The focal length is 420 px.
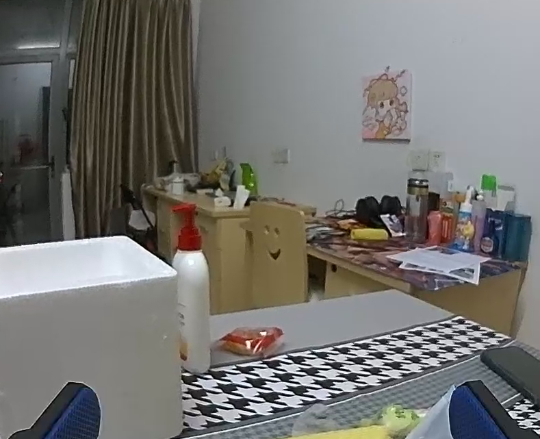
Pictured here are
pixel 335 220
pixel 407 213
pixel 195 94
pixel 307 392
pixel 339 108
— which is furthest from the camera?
pixel 195 94

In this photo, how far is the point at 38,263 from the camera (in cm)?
40.0

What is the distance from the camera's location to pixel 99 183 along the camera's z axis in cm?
359.8

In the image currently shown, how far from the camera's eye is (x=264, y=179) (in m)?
2.776

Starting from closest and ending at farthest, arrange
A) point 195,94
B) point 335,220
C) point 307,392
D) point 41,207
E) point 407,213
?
point 307,392
point 407,213
point 335,220
point 41,207
point 195,94

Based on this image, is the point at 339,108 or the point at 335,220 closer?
the point at 335,220

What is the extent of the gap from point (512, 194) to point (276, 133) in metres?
1.643

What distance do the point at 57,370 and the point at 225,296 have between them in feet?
5.829

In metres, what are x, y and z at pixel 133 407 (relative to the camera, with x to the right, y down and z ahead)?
(-0.116, 0.156, 0.317)

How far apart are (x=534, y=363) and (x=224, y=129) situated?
312.6 cm

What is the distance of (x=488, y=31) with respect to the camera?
1237mm

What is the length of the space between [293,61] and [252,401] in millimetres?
2290

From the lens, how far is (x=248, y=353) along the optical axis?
520 mm

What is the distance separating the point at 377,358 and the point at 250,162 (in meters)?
2.520

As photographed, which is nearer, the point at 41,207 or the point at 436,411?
the point at 436,411

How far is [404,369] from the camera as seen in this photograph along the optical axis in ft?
1.611

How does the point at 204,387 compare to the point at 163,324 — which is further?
the point at 204,387

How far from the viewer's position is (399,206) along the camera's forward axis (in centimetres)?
157.5

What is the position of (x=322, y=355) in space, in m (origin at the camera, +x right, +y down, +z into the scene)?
(0.069, 0.179, 0.535)

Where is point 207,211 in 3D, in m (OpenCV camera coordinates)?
(-0.315, -0.043, 2.104)

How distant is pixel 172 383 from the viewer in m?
0.335

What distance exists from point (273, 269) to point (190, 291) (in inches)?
38.92

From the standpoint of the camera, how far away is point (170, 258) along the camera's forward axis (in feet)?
9.269
